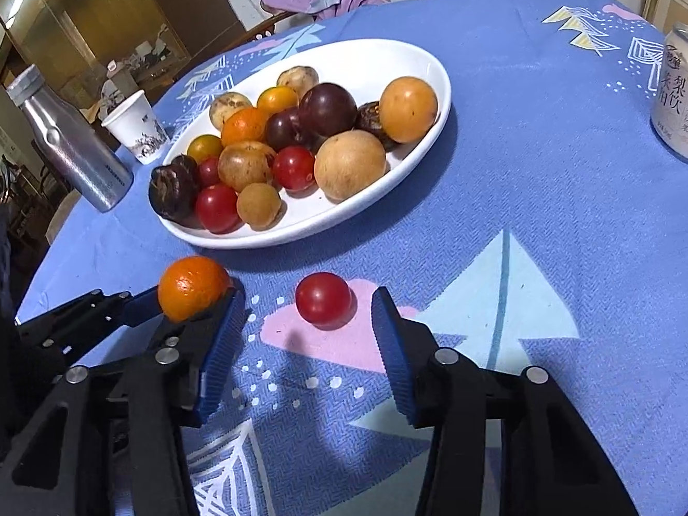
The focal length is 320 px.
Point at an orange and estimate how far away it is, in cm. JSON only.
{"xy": [192, 282], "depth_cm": 16.3}
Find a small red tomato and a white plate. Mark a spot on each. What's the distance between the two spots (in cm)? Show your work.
Small red tomato: at (293, 168), depth: about 19.9 cm
White plate: at (362, 67), depth: about 28.4 cm
Difference in the image plane: about 12.9 cm
Depth difference = 28.4 - 19.9 = 8.5 cm
Straight-line distance = sqrt(difference in the image plane^2 + depth difference^2) = sqrt(12.9^2 + 8.5^2) = 15.4 cm
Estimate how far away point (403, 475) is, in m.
0.10
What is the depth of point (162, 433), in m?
0.05
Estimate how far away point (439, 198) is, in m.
0.18
